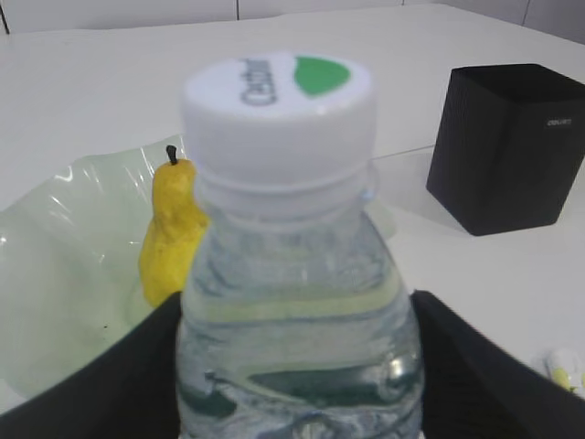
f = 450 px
### how much further does the gripper need to advance to be level with the pear at (177, 228)
~10.5 centimetres

### Does the end effector have to travel left to line up with the pear at (177, 228)?
yes

